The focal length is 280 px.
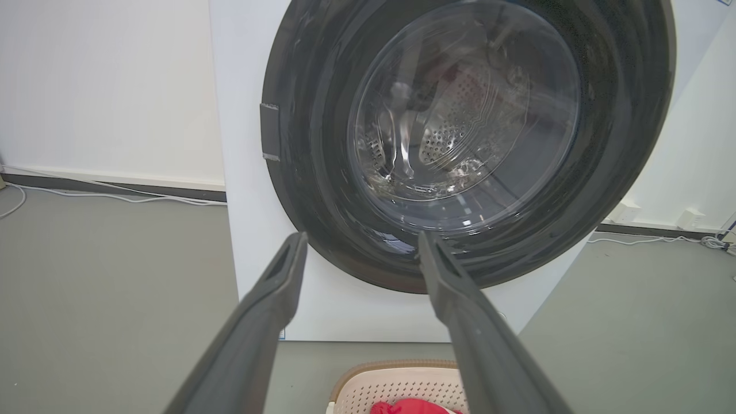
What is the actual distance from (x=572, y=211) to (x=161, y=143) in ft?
4.320

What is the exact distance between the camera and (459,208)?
18.51 inches

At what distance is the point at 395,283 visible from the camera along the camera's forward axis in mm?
488

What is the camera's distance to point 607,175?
404 mm

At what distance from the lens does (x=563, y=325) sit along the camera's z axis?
31.68 inches

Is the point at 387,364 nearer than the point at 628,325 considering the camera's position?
Yes

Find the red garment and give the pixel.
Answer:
(414, 407)

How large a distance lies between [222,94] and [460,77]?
0.992ft

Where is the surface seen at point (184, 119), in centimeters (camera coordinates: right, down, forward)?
(-66.7, -36.6, 103.0)

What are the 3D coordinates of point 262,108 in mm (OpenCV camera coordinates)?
(-114, -123, 312)

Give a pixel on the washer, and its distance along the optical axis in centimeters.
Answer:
(459, 115), 40.7 centimeters

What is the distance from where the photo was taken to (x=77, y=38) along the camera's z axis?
2.732 feet

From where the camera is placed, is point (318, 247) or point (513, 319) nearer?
point (318, 247)

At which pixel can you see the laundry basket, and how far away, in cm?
[390, 365], 46.7 cm

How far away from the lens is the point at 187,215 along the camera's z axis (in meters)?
1.000

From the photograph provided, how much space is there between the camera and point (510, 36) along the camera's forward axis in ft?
1.056

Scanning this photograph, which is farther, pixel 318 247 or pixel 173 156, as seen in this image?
pixel 173 156

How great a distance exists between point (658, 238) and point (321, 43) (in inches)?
78.79

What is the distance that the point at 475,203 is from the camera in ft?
1.536

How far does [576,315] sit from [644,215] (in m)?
1.054
